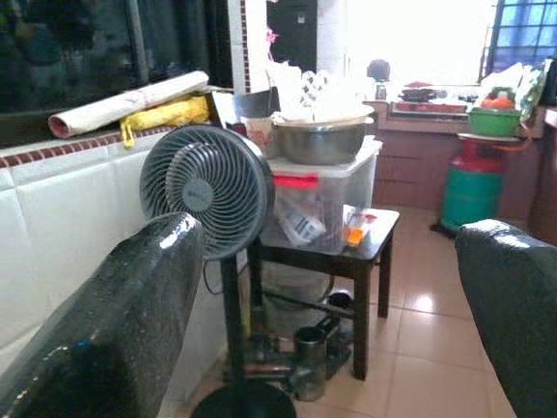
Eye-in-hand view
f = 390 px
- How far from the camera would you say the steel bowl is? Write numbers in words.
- Ninety-nine centimetres.
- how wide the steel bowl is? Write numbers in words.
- Ten centimetres.
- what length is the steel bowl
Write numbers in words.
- Twenty-three centimetres.
